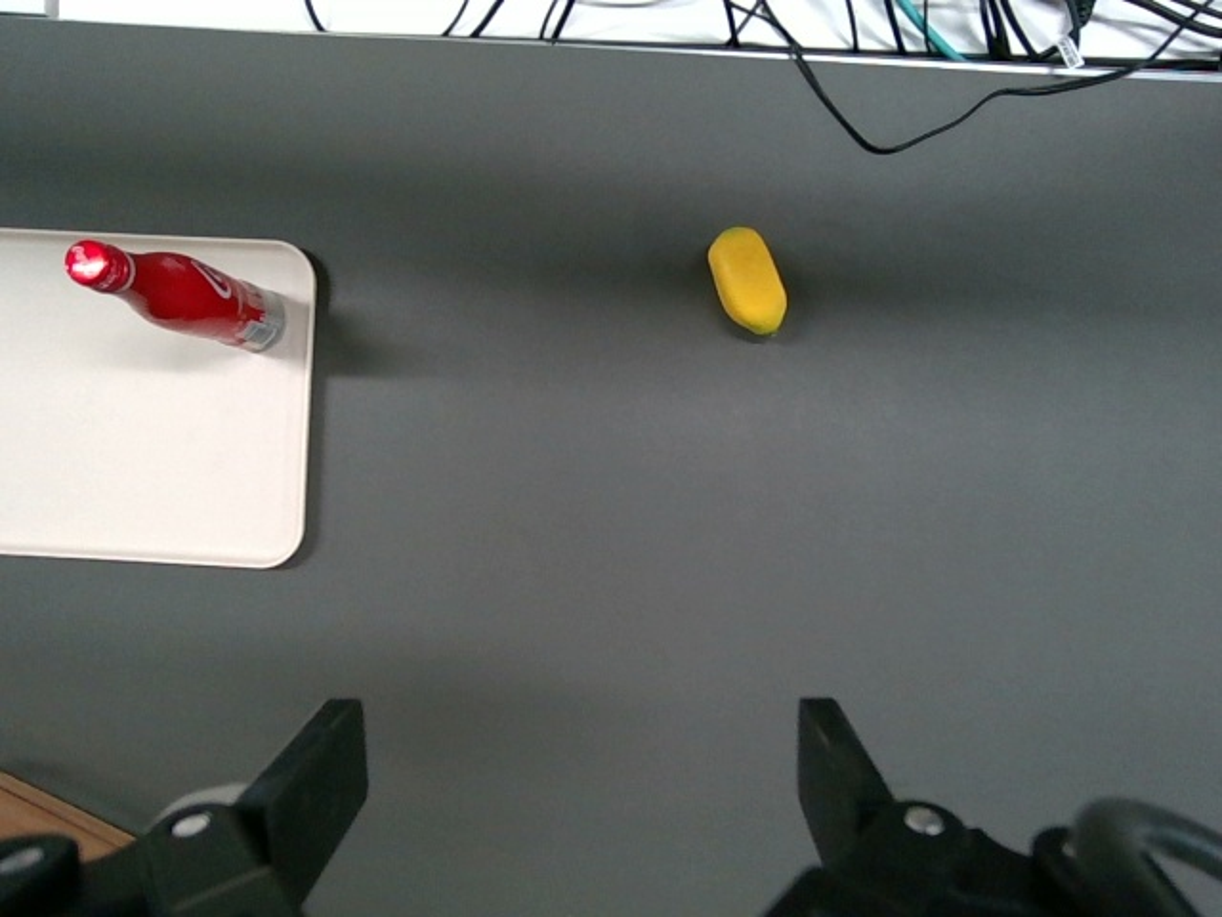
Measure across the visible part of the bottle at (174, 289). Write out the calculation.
Actual size ≈ 5.0 cm
Edges: (160, 326), (188, 257)
Apparent size = √((188 − 160)² + (326 − 257)²) = 74 px
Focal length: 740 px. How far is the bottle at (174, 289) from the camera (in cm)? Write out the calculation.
Depth = focal length × actual size ÷ apparent size = 740 × 5.0 ÷ 74 = 50.0 cm
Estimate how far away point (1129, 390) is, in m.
0.599
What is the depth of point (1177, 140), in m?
0.599
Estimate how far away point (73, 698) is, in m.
0.606
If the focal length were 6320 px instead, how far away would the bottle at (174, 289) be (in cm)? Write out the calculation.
Depth = focal length × actual size ÷ apparent size = 6320 × 5.0 ÷ 74 = 427.0 cm
